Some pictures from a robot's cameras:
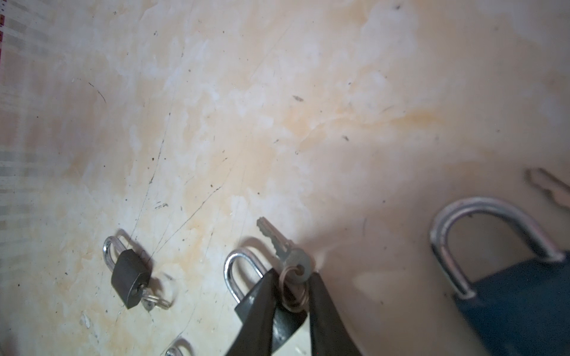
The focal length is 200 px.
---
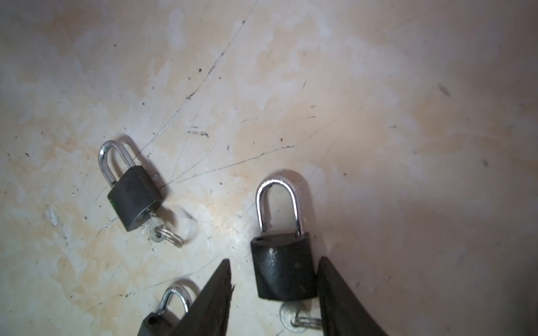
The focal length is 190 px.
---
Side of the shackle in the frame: left.
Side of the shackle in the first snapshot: right.
